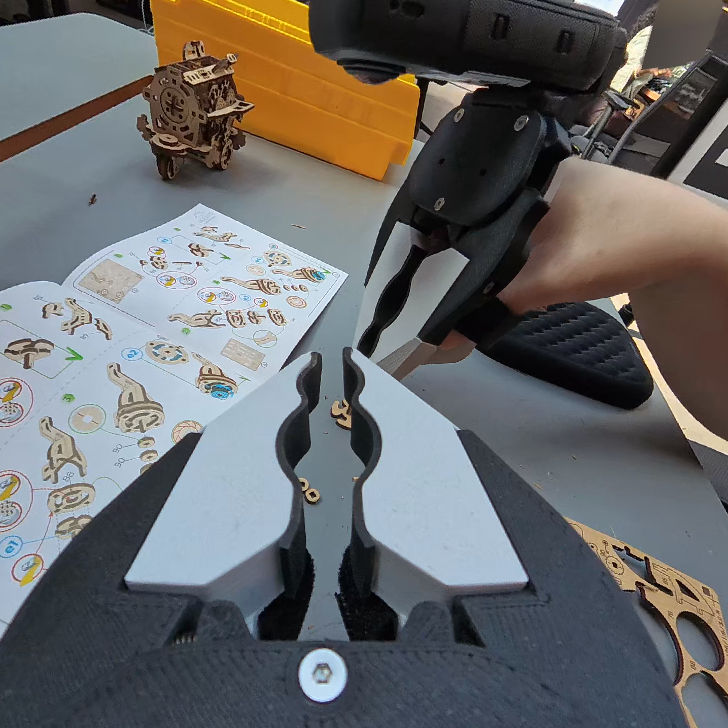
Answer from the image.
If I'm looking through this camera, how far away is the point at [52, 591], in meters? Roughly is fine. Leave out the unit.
0.06

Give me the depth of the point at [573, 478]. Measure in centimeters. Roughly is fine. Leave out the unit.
28

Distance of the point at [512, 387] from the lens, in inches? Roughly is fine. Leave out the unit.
13

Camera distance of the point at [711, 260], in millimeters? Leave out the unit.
211

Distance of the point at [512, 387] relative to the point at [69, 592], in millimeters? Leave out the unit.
307

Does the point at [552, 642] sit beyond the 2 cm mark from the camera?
yes

